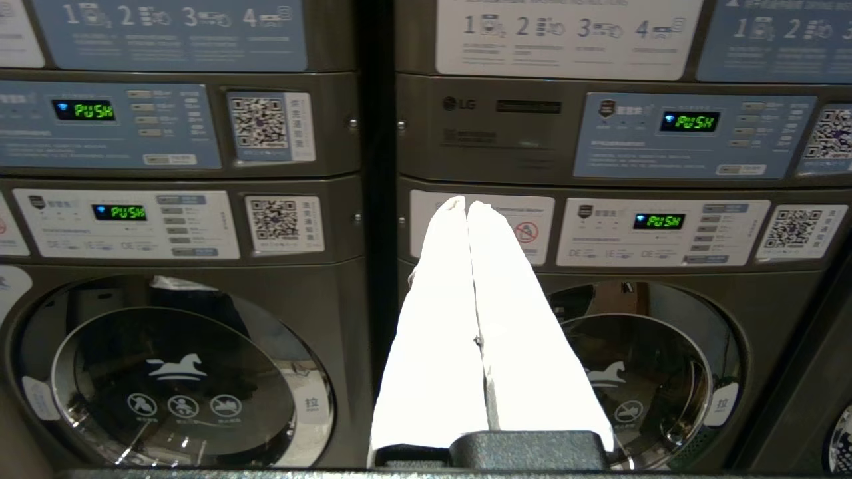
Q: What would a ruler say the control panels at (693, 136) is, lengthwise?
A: About 28.3 centimetres.
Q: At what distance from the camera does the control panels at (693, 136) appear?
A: About 54.3 centimetres.
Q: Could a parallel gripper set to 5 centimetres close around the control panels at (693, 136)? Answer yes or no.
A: No.
